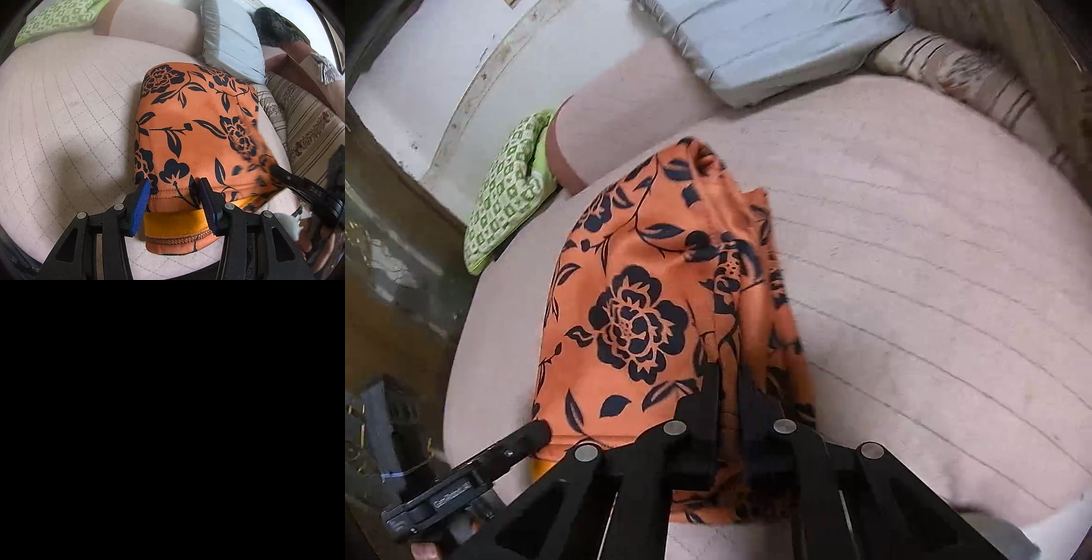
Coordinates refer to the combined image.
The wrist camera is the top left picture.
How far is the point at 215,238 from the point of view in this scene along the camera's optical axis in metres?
0.107

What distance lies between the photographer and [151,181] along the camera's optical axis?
11.5cm

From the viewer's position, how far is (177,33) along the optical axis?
0.414 meters

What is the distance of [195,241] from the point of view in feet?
0.323

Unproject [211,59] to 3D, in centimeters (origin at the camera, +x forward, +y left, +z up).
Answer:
(45.4, -15.9, 36.5)

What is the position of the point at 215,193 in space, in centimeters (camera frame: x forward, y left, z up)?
(9.0, -3.1, -3.5)

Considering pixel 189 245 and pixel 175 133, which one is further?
pixel 175 133

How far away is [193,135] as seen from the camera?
139 mm

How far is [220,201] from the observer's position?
0.265 feet

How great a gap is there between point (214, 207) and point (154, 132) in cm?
9.1

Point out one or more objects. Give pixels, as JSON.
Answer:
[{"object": "pale quilted bed", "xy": [64, 107]}]

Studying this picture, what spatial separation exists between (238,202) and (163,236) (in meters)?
0.087

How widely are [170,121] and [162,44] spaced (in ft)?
1.673

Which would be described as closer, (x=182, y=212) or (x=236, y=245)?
(x=236, y=245)

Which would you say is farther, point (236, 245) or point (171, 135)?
point (171, 135)

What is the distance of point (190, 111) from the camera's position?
15.3cm

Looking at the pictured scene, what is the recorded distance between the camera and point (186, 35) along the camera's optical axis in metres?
0.420

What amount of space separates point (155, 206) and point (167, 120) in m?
0.087
